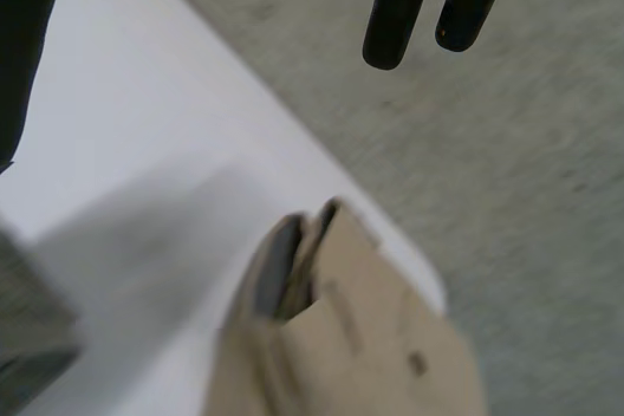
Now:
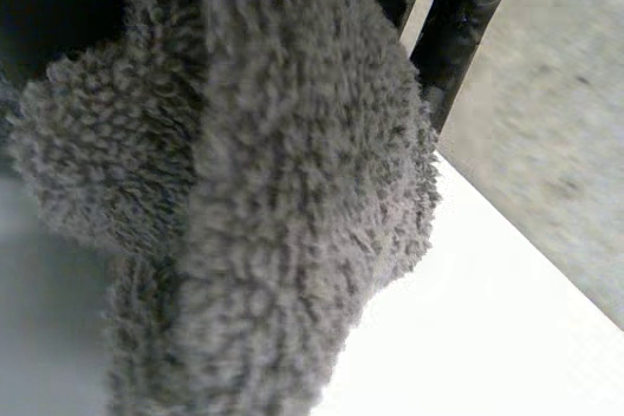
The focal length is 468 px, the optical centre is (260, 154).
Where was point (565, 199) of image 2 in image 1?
[263, 20]
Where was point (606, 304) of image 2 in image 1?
[291, 104]
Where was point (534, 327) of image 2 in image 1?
[136, 107]
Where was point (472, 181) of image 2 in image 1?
[196, 8]
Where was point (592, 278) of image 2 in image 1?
[282, 84]
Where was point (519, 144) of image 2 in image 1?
out of view
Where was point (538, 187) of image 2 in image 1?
[244, 10]
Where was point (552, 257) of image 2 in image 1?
[256, 70]
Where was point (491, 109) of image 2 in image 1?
out of view
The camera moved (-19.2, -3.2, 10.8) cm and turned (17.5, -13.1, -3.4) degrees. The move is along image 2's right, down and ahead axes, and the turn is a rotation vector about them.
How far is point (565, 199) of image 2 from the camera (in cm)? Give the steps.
In image 1: (263, 20)
Lens distortion: small
Without the rotation = (263, 20) rotated by (-17.5, 13.1, 3.4) degrees = (374, 169)
Shift in x = 374 − 565 = -191 px
Pixels from centre = 374 − 260 = 114 px
Depth = (focal length × move right − pixels from centre × move ahead) ÷ shift = (468 × (-19.2) − 114 × 10.8) ÷ (-191) = (-8985.6 − 1231.2) ÷ (-191) = -10216.8 ÷ (-191) = 53.5 cm
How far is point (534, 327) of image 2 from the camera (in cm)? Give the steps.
In image 1: (136, 107)
Lens distortion: small
Without the rotation = (136, 107) rotated by (-17.5, 13.1, 3.4) degrees = (244, 247)
Shift in x = 244 − 534 = -290 px
Pixels from centre = 244 − 260 = -16 px
Depth = (focal length × move right − pixels from centre × move ahead) ÷ shift = (468 × (-19.2) − (-16) × 10.8) ÷ (-290) = (-8985.6 − (-172.8)) ÷ (-290) = -8812.8 ÷ (-290) = 30.4 cm
